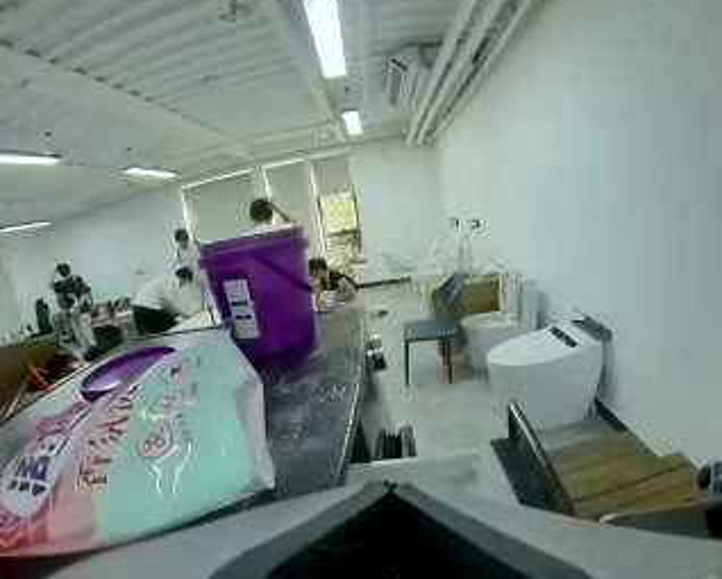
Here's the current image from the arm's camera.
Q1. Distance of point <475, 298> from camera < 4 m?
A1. Yes.

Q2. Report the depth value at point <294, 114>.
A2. About 4.24 m.

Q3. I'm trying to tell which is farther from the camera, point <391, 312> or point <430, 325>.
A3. Point <391, 312>.

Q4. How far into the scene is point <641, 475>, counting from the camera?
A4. About 1.08 m.

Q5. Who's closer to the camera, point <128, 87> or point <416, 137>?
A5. Point <128, 87>.

